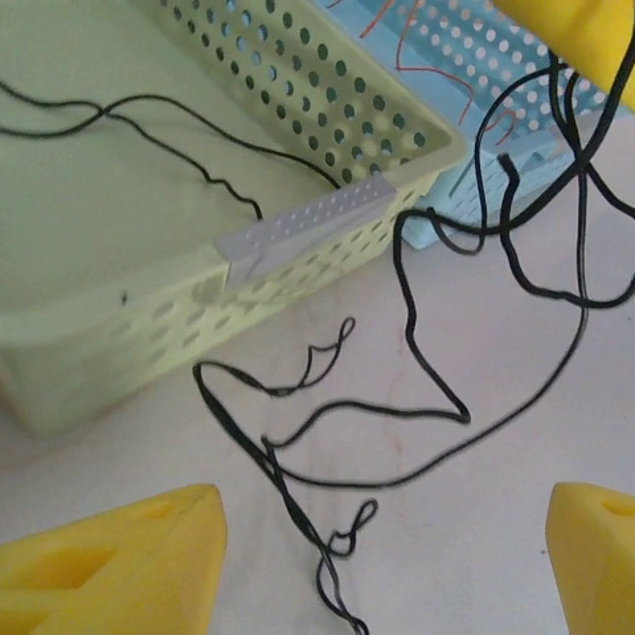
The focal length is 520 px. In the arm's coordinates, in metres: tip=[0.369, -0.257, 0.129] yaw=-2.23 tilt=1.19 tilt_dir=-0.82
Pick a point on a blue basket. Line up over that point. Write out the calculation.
Blue basket: at (472, 49)
Where the gripper would land: (261, 625)
Offset right in the picture ≈ 0.104 m
Offset up in the picture ≈ 0.418 m
Picture right, in the arm's axes = (cos(yaw), sin(yaw)) = (cos(-2.23), sin(-2.23)) = (-0.612, -0.790)
Picture up, in the arm's axes = (-sin(yaw), cos(yaw)) = (0.790, -0.612)
Move = offset right × picture right + offset up × picture up = 0.104 × (-0.612, -0.790) + 0.418 × (0.790, -0.612) = (0.267, -0.338) m
Goal = tip + move = (0.369, -0.257) + (0.267, -0.338) = (0.636, -0.595) m
Distance to move = √(0.267² + (-0.338)²) = 0.431 m
Lined up before moving (within 0.02 m)? 0.431 ≥ 0.02, so no
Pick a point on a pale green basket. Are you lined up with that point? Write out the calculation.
Pale green basket: at (105, 265)
Where the gripper would land: (261, 625)
Offset right in the picture ≈ -0.090 m
Offset up in the picture ≈ 0.130 m
Picture right, in the arm's axes = (cos(yaw), sin(yaw)) = (cos(-2.23), sin(-2.23)) = (-0.612, -0.790)
Picture up, in the arm's axes = (-sin(yaw), cos(yaw)) = (0.790, -0.612)
Move = offset right × picture right + offset up × picture up = -0.090 × (-0.612, -0.790) + 0.130 × (0.790, -0.612) = (0.158, -0.008) m
Goal = tip + move = (0.369, -0.257) + (0.158, -0.008) = (0.527, -0.265) m
Distance to move = √(0.158² + (-0.008)²) = 0.158 m
Lined up (within 0.02 m)? 0.158 ≥ 0.02, so no
